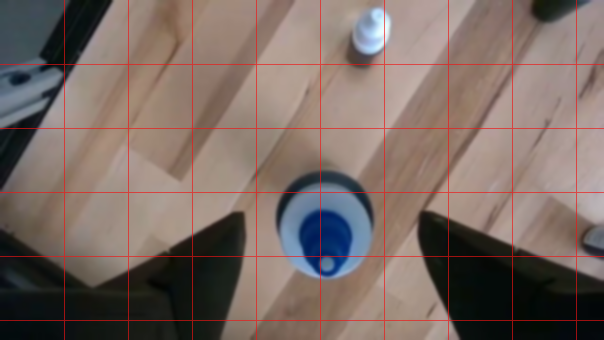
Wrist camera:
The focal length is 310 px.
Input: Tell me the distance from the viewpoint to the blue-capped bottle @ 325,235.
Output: approximately 3.1 in
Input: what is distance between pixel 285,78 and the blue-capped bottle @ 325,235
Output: approximately 4.9 in
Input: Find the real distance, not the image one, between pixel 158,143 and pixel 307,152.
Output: approximately 3.6 in
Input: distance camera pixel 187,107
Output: approximately 7.2 in
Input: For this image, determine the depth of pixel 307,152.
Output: approximately 7.2 in
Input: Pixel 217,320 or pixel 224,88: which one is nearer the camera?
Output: pixel 217,320
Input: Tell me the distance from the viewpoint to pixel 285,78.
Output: approximately 7.1 in
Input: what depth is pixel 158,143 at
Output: approximately 7.3 in
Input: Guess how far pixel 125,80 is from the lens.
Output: approximately 7.3 in
